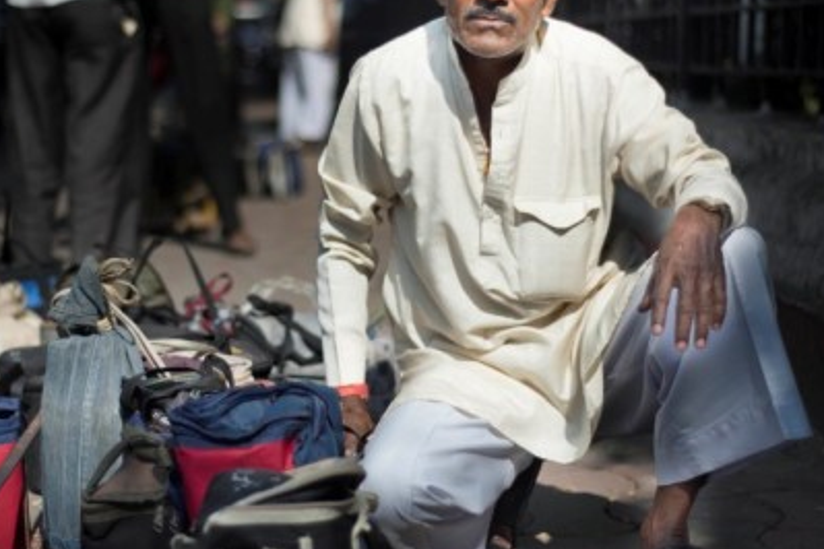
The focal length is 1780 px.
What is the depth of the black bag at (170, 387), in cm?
398.6
